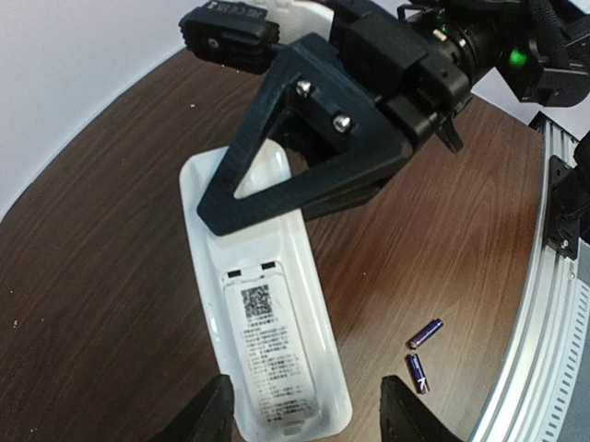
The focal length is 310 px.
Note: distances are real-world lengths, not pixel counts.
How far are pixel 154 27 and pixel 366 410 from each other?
70.8cm

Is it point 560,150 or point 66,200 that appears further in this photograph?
point 560,150

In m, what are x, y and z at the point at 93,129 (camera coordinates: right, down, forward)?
(-0.351, -0.169, 0.420)

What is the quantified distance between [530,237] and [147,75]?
0.69m

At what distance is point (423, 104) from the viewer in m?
0.10

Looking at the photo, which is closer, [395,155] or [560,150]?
[395,155]

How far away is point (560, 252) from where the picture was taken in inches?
13.38

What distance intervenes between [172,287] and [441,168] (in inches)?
14.71

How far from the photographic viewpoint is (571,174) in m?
0.34

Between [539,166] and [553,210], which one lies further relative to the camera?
[539,166]

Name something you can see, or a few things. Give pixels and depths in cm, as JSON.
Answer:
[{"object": "remote control", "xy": [277, 322], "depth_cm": 11.0}, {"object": "batteries", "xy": [425, 332], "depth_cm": 29.1}]

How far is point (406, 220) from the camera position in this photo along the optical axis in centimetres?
35.7

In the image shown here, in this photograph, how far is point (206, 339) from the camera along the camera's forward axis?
290 millimetres

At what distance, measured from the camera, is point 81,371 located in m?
0.26

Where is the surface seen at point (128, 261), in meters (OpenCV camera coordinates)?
(-0.204, 0.036, 0.323)

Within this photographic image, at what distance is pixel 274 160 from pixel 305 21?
0.07m

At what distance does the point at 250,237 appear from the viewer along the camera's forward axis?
0.382ft

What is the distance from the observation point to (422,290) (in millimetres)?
320
